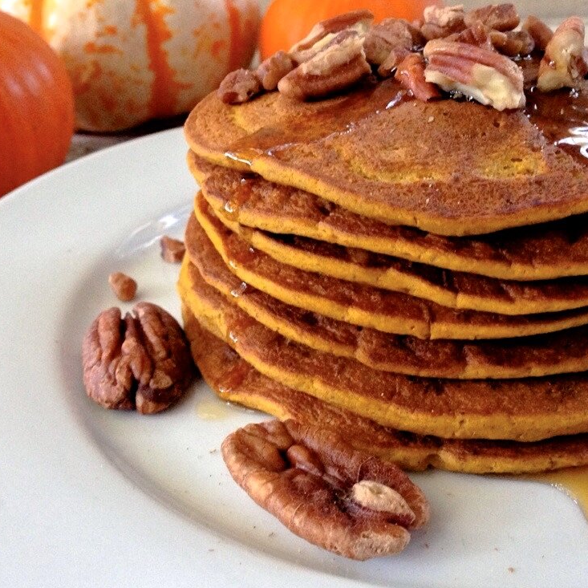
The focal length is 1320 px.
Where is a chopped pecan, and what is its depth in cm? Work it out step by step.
Location: (326, 488)
Endpoints: (225, 439), (418, 527)
Span in the image = √((418 − 225)² + (527 − 439)²) = 212 px
Actual span ≈ 3.2 cm
Distance = focal length × actual span / span in the image = 1320 × 3.2 / 212 = 19.9 cm
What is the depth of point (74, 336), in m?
0.243
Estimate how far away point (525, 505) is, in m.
0.204
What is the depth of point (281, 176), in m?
0.207
